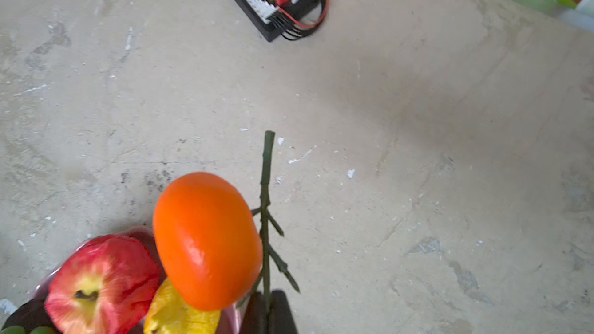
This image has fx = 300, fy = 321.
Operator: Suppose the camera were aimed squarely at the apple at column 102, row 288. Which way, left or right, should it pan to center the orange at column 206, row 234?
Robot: right
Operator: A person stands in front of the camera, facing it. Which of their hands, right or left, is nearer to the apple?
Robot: right
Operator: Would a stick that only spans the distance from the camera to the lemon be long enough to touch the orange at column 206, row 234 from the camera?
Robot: yes
